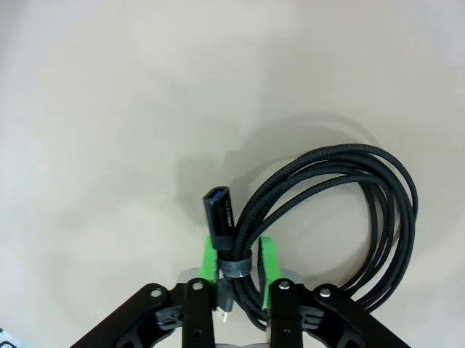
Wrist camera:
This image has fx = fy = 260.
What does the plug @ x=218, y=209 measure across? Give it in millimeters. 12
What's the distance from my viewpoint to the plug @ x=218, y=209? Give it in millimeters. 118
